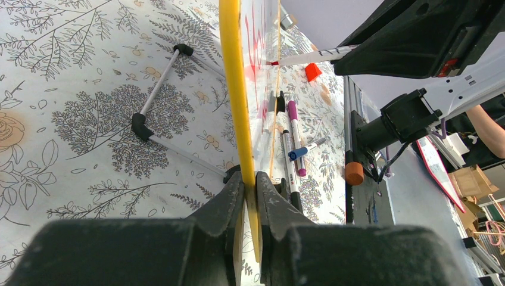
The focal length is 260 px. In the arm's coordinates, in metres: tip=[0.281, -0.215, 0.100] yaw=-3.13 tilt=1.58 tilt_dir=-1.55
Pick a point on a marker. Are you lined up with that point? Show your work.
Marker: at (293, 187)
Spot straight below the gripper: (180, 228)
Gap right in the picture: about 0.133 m
Gap up in the picture: about 0.084 m
Picture right, in the arm's axes = (cos(yaw), sin(yaw)) = (cos(-3.13), sin(-3.13)) = (-1.000, -0.012)
Picture up, in the arm's axes = (-sin(yaw), cos(yaw)) = (0.012, -1.000)
Move = gap right * picture right + gap up * picture up = 0.133 * (-1.000, -0.012) + 0.084 * (0.012, -1.000) = (-0.132, -0.086) m
New position = tip + move = (0.281, -0.215) + (-0.132, -0.086) = (0.149, -0.301) m
Length of the move = sqrt((-0.132)^2 + (-0.086)^2) = 0.158 m
Lined up (within 0.02 m)? 0.158 >= 0.02, so no
